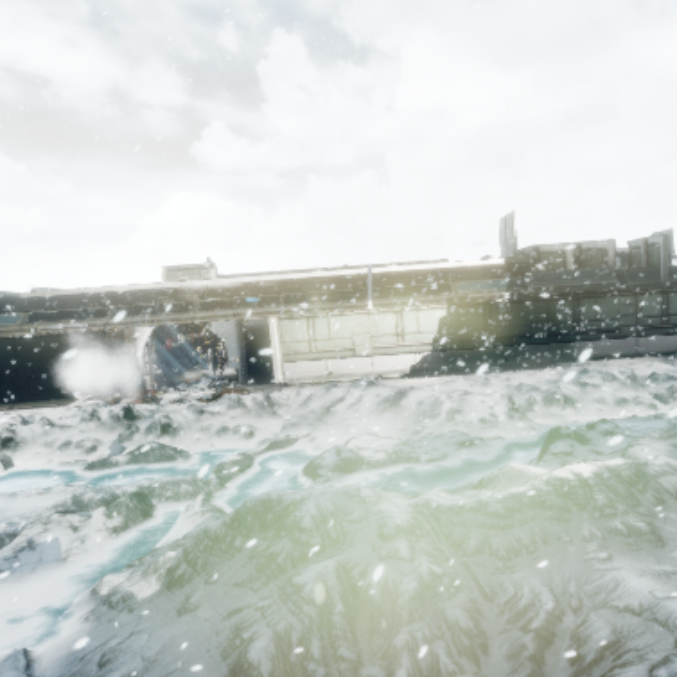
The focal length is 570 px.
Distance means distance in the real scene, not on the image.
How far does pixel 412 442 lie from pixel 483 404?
136 inches

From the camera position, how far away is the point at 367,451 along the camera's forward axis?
15.8 metres

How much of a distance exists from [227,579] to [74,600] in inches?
126

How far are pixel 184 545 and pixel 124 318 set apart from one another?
16878 millimetres

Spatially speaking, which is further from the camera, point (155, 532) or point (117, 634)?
point (155, 532)

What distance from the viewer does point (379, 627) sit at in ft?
21.3

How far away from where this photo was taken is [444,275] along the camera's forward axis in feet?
82.8

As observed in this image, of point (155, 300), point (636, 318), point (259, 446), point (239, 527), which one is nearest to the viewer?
point (239, 527)

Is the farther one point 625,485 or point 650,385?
point 650,385

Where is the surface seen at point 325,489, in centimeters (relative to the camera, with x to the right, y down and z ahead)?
(-17, 246, 924)

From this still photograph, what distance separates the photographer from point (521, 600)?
6.62 m

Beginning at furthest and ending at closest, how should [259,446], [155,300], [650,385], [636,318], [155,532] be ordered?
[155,300] > [636,318] > [650,385] > [259,446] > [155,532]

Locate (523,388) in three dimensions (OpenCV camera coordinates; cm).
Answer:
(650, 179, 1941)

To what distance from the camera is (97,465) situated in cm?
1730

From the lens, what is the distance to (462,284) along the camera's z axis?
23.8 m

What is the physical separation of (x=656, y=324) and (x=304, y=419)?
14.6m

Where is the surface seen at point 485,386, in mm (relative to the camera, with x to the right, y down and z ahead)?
(5521, 1843, 20779)

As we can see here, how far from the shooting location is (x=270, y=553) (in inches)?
320

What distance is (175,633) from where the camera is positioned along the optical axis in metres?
7.55

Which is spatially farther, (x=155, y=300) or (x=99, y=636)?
(x=155, y=300)

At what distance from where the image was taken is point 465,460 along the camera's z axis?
1495cm

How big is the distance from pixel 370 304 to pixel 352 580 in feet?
56.1

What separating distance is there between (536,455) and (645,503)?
24.0ft
